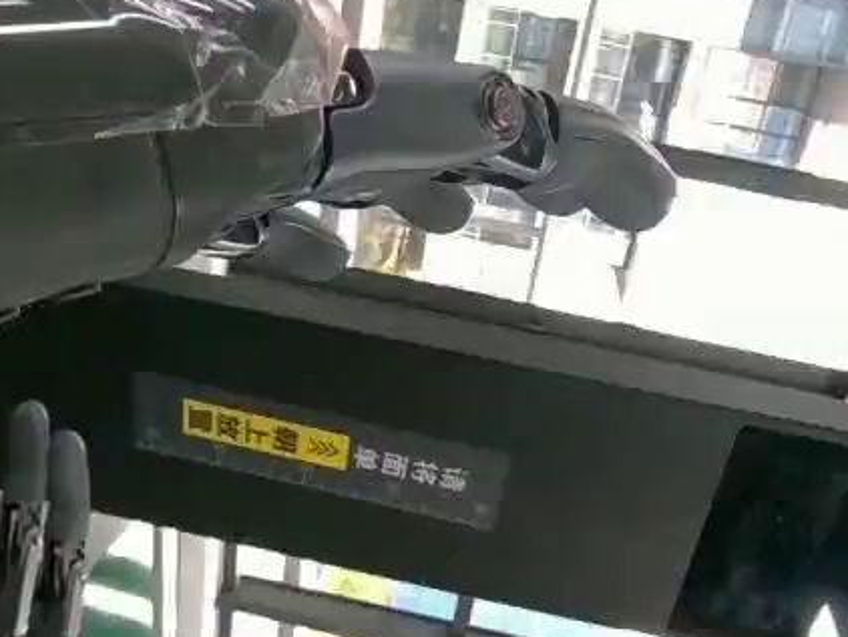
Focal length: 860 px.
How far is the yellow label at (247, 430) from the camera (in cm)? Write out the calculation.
True span ≈ 9.6 cm
Edges: (182, 415), (348, 454)
Span in the image = √((348 - 182)² + (454 - 415)²) = 171 px
Distance = focal length · true span / span in the image = 860 · 9.6 / 171 = 48.3 cm
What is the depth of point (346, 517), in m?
0.489
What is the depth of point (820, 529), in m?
0.443
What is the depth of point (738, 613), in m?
0.473
